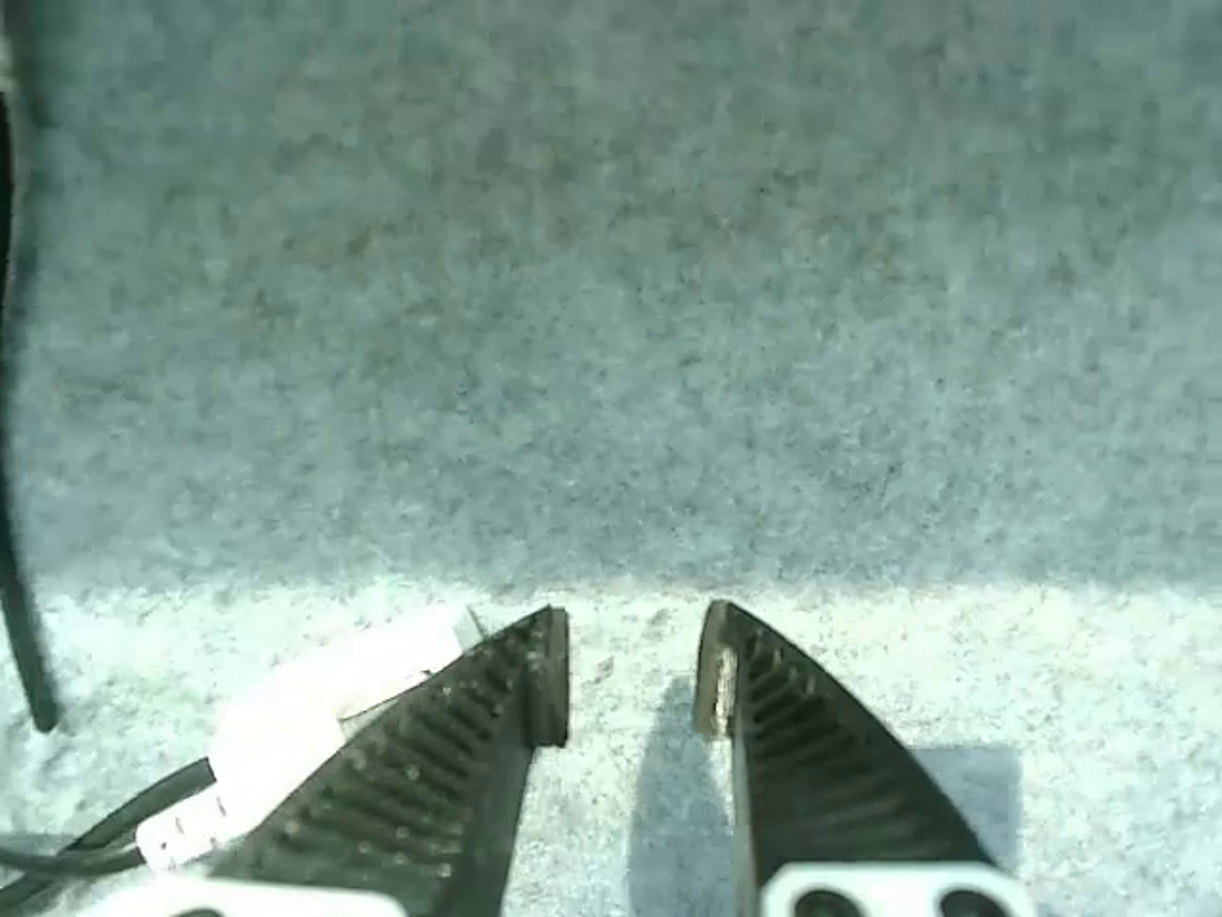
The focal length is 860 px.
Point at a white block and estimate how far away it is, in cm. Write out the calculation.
Location: (316, 717)
Opposite edges: (140, 849), (435, 603)
Size in pixels = sqrt((435 - 140)^2 + (849 - 603)^2) = 384 px
True size ≈ 8.1 cm
Distance from the camera = focal length * true size / size in pixels = 860 * 8.1 / 384 = 18.1 cm
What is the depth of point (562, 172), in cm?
16.8
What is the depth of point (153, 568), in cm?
17.7
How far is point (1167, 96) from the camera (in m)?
0.167
